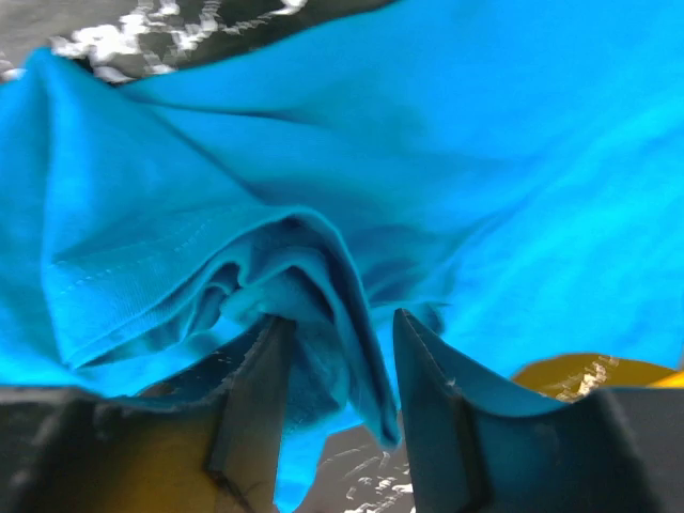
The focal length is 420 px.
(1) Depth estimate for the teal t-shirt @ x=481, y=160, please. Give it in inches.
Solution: 6.4 inches
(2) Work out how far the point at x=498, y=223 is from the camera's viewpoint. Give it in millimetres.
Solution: 174 millimetres
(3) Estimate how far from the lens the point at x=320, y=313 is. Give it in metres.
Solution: 0.130 metres
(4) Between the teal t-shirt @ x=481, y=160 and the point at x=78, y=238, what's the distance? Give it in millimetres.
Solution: 138 millimetres
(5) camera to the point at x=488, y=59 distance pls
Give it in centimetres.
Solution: 14.9 centimetres
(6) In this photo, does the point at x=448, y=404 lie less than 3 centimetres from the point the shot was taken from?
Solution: no
